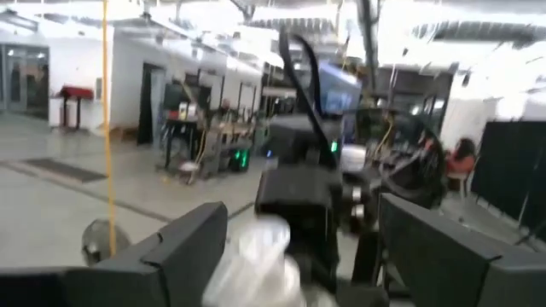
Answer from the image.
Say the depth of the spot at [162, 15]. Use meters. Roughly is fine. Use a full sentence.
The distance from the camera to the spot at [162, 15] is 5.0m.
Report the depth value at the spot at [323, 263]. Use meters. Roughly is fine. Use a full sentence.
The scene depth at the spot at [323, 263] is 0.2m.
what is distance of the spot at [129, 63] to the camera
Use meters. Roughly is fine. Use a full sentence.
The spot at [129, 63] is at a depth of 5.5m.
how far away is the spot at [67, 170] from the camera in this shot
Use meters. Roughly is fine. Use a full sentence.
The distance between the camera and the spot at [67, 170] comes out to 3.9m.
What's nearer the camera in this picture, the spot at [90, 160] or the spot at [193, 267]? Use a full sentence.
Between the spot at [90, 160] and the spot at [193, 267], the one more in the foreground is the spot at [193, 267].
